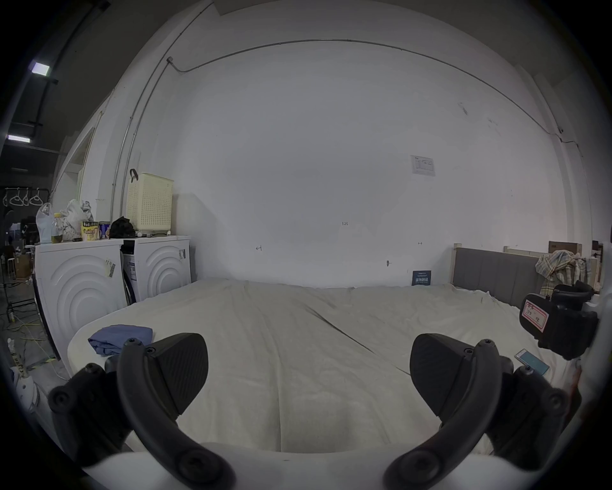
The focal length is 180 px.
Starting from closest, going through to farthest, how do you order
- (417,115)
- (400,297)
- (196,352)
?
1. (196,352)
2. (400,297)
3. (417,115)

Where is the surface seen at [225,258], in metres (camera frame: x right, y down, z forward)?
(-0.667, 0.104, 1.408)

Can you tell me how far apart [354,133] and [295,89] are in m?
0.719

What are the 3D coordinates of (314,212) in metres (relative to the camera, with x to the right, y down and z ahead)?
(0.056, -0.244, 1.317)

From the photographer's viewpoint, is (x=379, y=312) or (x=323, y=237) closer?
(x=379, y=312)

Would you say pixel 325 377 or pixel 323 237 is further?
pixel 323 237

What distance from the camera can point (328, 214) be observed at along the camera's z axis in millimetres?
1306

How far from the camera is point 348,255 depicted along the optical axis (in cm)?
130.3

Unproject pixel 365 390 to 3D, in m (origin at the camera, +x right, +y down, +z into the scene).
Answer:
(0.144, 0.357, 0.340)

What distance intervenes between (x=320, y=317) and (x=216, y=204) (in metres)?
1.240

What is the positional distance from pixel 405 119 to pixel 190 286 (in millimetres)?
2157

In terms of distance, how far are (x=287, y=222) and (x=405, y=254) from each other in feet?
3.052

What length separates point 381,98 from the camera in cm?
118.9

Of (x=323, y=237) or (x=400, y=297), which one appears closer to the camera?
(x=400, y=297)

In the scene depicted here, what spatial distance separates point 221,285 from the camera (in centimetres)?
114.3

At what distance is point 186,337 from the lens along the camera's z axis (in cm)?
6.8

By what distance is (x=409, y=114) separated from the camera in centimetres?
117.5

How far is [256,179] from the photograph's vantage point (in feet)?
4.435

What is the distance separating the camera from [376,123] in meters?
1.220

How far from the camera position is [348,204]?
1.287 metres

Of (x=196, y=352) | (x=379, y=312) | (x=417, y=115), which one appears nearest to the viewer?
(x=196, y=352)

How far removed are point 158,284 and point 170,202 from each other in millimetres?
760

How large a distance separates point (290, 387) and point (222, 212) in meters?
1.379
